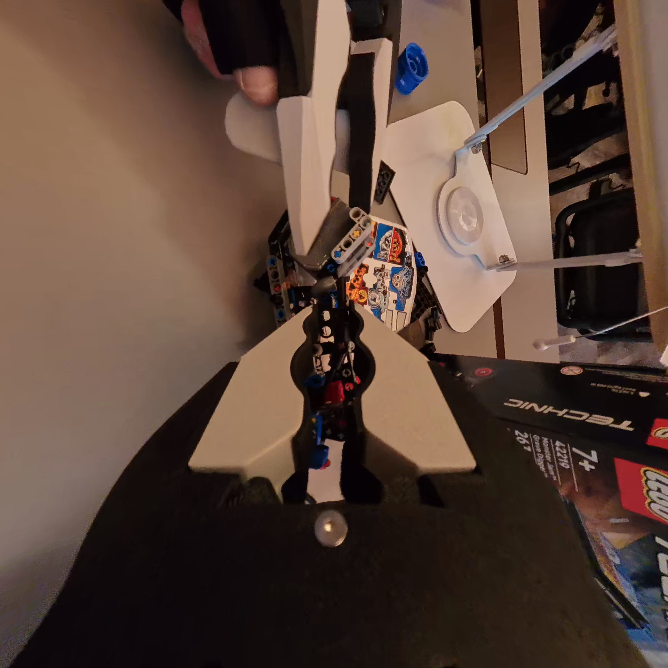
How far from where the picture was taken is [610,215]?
3.279 feet

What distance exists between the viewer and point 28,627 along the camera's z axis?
14.0 cm

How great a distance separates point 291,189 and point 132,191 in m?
0.107

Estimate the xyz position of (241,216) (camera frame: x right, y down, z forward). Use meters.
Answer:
(-0.065, -0.083, 0.197)

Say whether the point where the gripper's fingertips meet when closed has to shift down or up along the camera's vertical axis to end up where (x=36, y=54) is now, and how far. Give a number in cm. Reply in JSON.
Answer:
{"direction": "up", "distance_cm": 12.8}

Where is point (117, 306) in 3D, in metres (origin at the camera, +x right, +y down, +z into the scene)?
(-0.124, -0.016, 0.161)

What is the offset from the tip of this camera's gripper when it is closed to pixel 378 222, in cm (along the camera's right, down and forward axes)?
(4.0, -8.7, 10.2)

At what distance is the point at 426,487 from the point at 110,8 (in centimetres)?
28.1

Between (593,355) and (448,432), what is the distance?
3115 millimetres

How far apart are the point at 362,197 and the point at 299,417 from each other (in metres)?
0.156

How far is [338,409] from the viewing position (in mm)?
153

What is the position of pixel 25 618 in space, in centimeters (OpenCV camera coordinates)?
(-15.4, 14.2, 14.0)

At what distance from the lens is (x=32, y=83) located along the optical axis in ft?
0.469

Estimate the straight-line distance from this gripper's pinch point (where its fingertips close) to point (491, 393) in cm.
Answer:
13.3

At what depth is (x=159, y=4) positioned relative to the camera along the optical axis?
0.564ft

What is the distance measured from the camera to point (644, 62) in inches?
6.09

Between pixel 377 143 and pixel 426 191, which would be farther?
pixel 426 191

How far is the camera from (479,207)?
320 millimetres

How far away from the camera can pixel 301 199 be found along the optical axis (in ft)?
0.420

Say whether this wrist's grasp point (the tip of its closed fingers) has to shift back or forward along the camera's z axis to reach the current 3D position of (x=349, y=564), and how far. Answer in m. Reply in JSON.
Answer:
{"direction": "back", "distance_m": 0.107}

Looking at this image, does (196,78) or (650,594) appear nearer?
(650,594)

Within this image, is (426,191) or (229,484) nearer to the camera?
(229,484)

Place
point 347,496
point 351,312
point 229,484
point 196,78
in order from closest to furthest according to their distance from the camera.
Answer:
point 229,484
point 351,312
point 196,78
point 347,496

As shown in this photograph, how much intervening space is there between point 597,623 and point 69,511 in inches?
8.48

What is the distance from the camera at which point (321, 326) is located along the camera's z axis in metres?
0.146

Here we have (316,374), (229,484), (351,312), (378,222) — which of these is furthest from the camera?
(378,222)

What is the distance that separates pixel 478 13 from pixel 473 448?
20.84 inches
